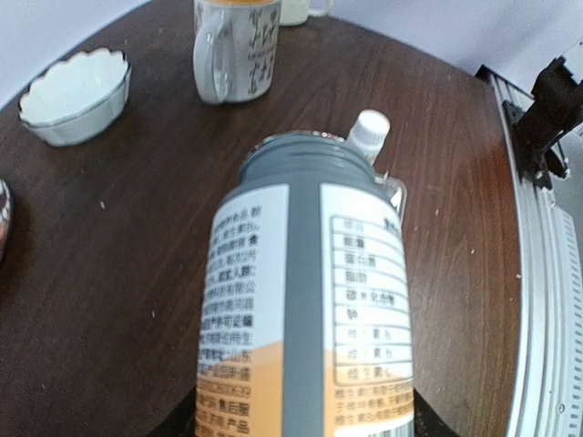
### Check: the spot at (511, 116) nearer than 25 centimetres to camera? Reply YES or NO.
NO.

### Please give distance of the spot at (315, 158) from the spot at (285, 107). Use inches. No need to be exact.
Measured in 3D, the distance from the spot at (315, 158) to the spot at (285, 107) is 11 inches.

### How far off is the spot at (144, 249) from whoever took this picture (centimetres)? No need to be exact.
The camera sees the spot at (144, 249) at a depth of 22 centimetres.

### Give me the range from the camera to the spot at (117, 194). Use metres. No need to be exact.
From the lens, the spot at (117, 194) is about 0.24 metres away.

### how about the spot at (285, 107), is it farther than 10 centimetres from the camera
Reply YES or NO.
YES.

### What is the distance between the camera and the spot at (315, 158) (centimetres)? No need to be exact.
The spot at (315, 158) appears at a camera distance of 8 centimetres.

